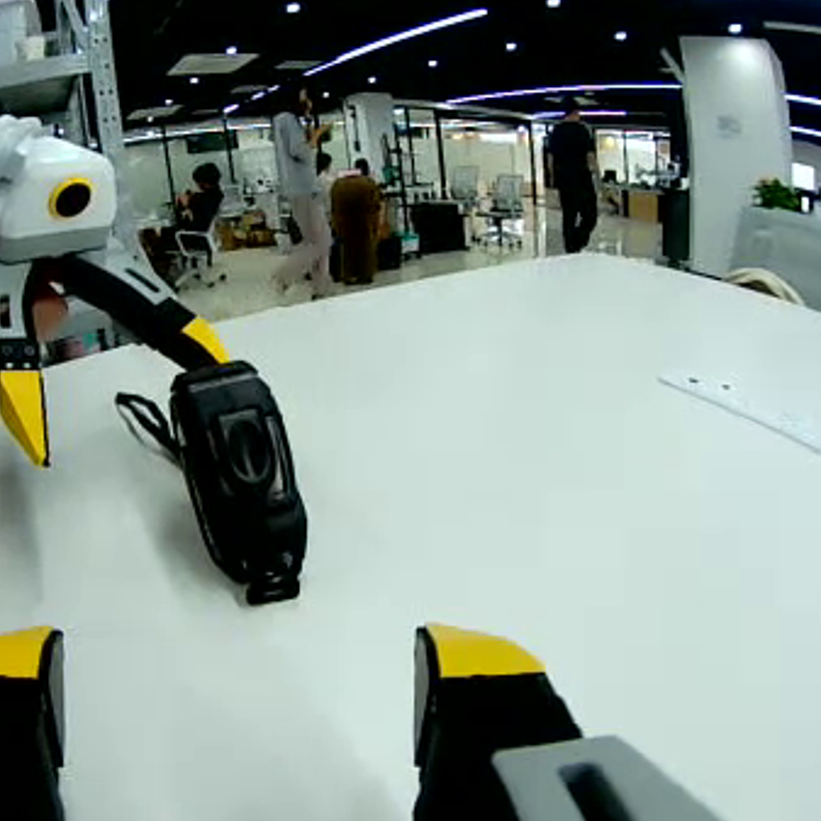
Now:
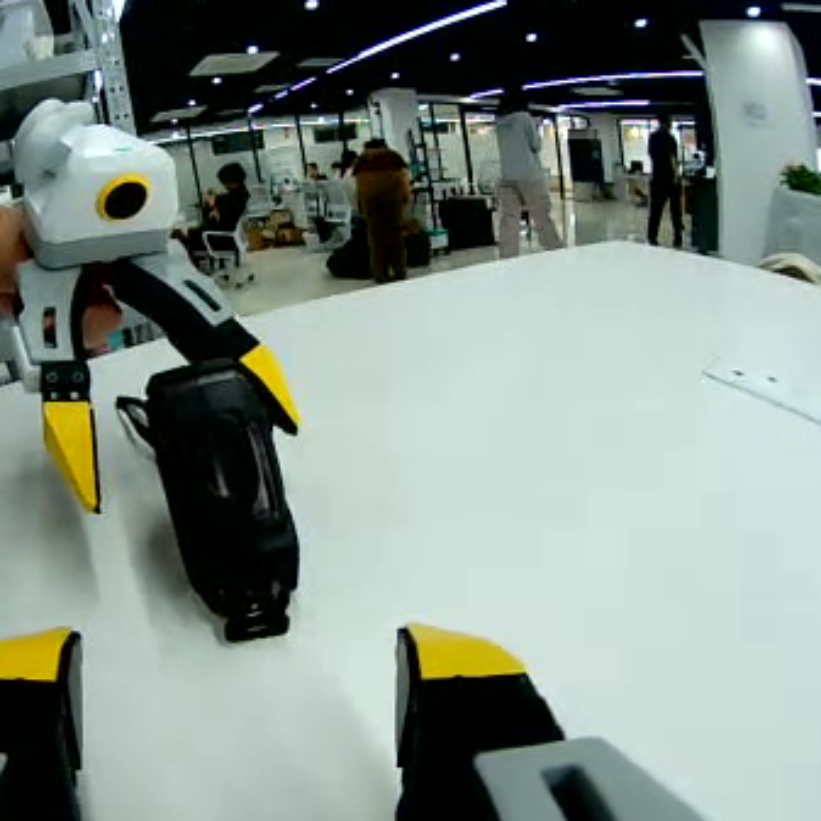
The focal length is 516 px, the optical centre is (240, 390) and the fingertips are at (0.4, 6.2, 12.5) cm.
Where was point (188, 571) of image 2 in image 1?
[210, 547]
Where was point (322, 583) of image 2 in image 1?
[319, 569]
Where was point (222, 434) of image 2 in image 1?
[247, 426]
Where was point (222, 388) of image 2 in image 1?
[244, 387]
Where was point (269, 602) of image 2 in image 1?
[283, 570]
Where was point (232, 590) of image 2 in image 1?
[253, 560]
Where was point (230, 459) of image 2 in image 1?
[252, 447]
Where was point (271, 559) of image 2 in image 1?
[279, 535]
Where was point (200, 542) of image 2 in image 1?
[219, 521]
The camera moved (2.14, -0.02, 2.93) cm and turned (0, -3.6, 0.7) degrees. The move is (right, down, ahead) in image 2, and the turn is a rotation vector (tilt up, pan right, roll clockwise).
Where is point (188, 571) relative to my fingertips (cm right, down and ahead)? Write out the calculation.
Same point in image 1: (210, 547)
Lens distortion: small
Corrected for the turn = (210, 547) rotated by (0, 3.6, -0.7) degrees = (244, 547)
Parallax in x = 244 - 188 = 56 px
Pixels from centre = 244 - 240 = 4 px
Depth = (focal length * move right - pixels from centre * move ahead) / parallax = (516 * 2.14 - 4 * 2.93) / 56 = (1104.24 - 11.72) / 56 = 1092.52 / 56 = 19.5 cm
Right of the camera ~ -2.1 cm
Down from the camera ~ 7.2 cm
From the fingertips = (right, down, depth) - fingertips = (-2.1, 7.2, 19.5) - (0.4, 6.2, 12.5) = (-2.5, 1.0, 7.0) cm
If I closed now, would that point be between the fingertips? no
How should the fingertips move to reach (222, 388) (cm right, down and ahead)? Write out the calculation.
Same point in image 1: (244, 387)
Lens distortion: small
Corrected for the turn = (244, 387) rotated by (0, 3.6, -0.7) degrees = (276, 387)
Parallax in x = 276 - 222 = 54 px
Pixels from centre = 276 - 240 = 36 px
Depth = (focal length * move right - pixels from centre * move ahead) / parallax = (516 * 2.14 - 36 * 2.93) / 54 = (1104.24 - 105.48) / 54 = 998.76 / 54 = 18.5 cm
Right of the camera = (x - centre x) * depth / focal length = (222 - 240) * 18.5 / 516 = -0.6 cm
Down from the camera = (y - centre y) * depth / focal length = (388 - 390) * 18.5 / 516 = -0.1 cm
From the fingertips = (right, down, depth) - fingertips = (-0.6, -0.1, 18.5) - (0.4, 6.2, 12.5) = (-1.0, -6.3, 6.0) cm
If I closed now, would that point be between the fingertips? no
